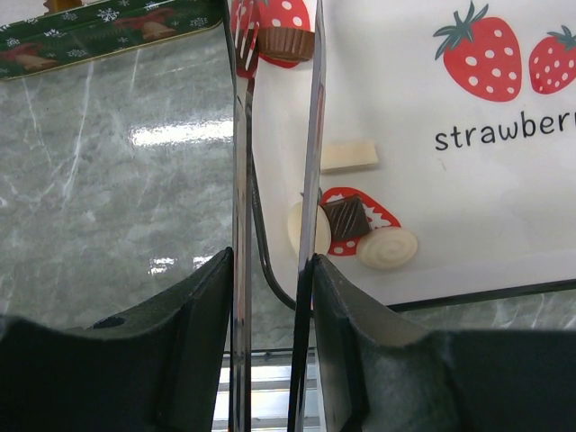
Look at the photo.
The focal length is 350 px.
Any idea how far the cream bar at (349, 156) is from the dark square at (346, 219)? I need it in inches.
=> About 1.5 inches
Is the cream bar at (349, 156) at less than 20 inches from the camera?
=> Yep
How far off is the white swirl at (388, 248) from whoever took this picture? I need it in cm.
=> About 23.0 centimeters
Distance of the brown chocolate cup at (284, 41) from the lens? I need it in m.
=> About 0.209 meters
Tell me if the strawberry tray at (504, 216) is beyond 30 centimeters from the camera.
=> Nope
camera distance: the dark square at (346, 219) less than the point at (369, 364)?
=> Nope
